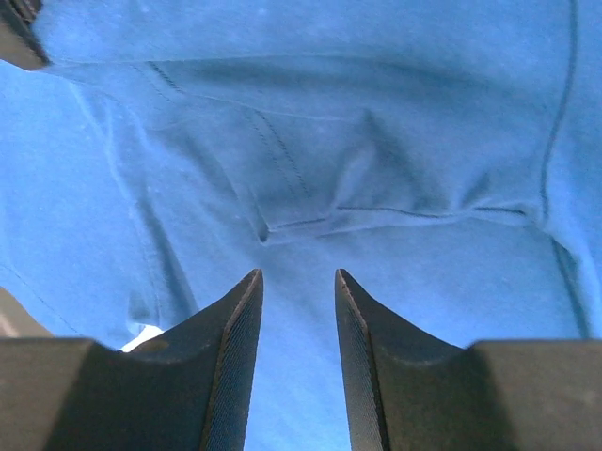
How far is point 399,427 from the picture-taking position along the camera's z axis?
0.060 metres

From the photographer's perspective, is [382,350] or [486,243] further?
[486,243]

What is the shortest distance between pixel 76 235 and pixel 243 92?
0.524 feet

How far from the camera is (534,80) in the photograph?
0.428ft

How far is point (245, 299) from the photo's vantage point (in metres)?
0.109

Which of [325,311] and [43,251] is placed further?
[43,251]

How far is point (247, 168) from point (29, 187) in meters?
0.154

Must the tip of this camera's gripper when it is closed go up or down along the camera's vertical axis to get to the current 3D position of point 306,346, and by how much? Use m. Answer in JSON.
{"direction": "down", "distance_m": 0.051}

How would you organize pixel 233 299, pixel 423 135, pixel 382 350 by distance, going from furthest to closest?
pixel 423 135, pixel 233 299, pixel 382 350

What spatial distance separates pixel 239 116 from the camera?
17.5 cm

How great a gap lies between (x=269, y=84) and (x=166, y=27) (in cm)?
4.3

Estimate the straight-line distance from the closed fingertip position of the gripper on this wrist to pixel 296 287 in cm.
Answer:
5.9

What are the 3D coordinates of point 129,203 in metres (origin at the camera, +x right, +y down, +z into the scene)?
(-0.097, -0.015, 0.208)

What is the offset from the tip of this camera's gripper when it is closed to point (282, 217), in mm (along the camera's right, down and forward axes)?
(-8, -25, 38)

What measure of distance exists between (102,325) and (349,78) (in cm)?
24.2

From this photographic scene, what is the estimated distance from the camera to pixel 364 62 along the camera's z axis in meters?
0.143

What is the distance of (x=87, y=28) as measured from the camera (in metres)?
0.122

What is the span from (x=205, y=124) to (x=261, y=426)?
0.214 m

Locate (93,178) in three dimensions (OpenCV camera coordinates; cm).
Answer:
(-12.1, -3.0, 21.3)

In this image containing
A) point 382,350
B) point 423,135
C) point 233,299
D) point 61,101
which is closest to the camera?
point 382,350

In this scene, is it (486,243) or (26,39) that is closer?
(26,39)

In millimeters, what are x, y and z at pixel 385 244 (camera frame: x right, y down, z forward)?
(41, 7, 182)

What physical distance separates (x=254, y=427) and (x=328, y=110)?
0.759 feet

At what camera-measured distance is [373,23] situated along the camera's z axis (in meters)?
0.134

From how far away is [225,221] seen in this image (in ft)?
0.658

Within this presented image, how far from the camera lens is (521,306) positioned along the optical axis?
0.176 meters

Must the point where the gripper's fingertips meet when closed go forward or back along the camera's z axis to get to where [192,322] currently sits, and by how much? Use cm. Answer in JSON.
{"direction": "back", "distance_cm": 5.7}
